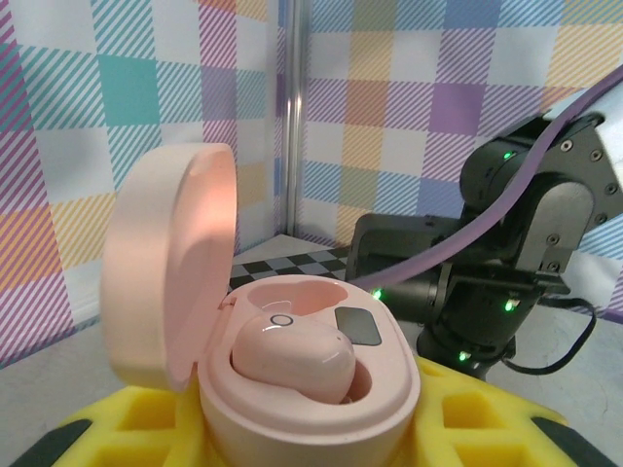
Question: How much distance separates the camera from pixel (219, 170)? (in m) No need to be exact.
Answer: 0.09 metres

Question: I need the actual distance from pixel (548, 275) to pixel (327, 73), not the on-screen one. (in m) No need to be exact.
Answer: 0.68 metres

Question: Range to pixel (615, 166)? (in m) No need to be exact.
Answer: 0.20 metres

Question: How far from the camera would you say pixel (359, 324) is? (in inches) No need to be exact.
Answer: 3 inches

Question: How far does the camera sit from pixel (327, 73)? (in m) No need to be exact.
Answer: 0.80 metres

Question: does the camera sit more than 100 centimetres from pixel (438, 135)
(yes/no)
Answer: No

